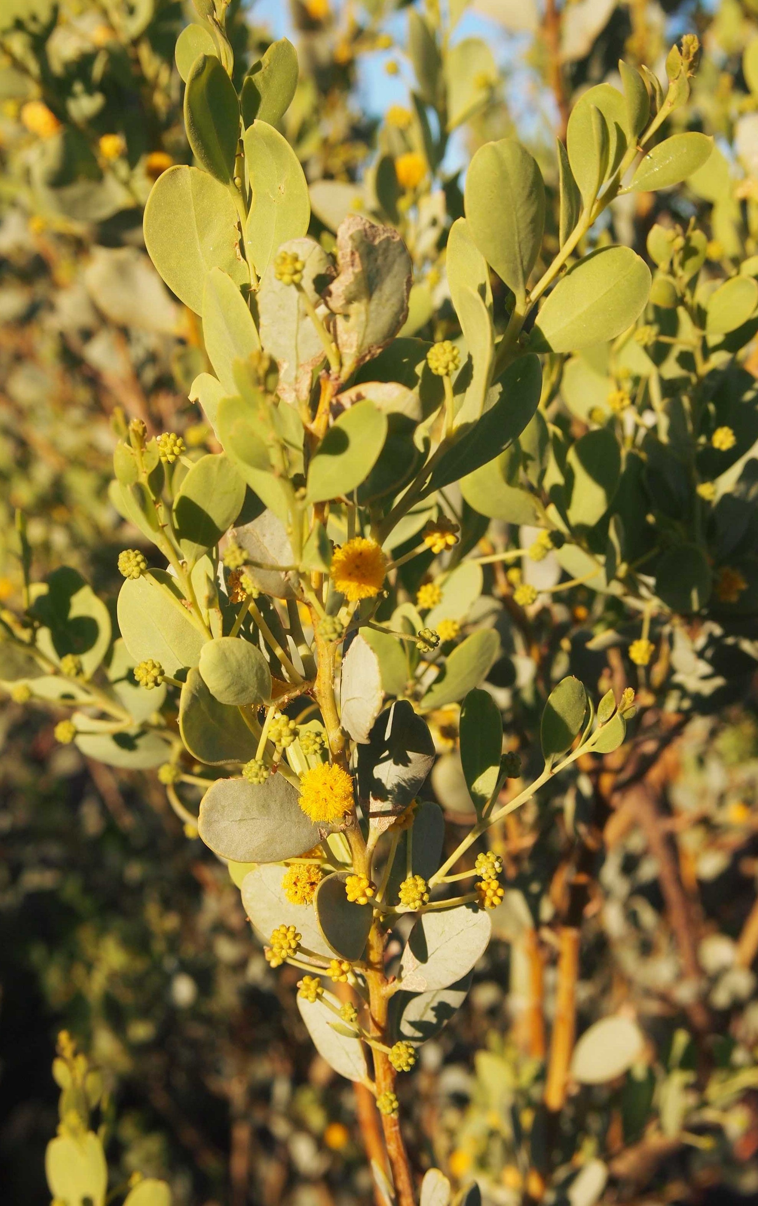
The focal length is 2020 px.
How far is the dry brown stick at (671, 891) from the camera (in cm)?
71.3
